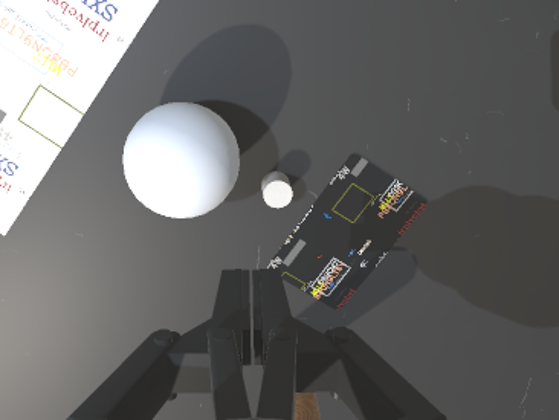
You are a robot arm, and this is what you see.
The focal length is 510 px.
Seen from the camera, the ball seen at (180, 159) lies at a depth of 21.9cm.
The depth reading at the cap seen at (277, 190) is 27.1cm.
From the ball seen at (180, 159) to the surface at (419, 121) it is 13.5cm.
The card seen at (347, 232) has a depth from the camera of 30.2cm.
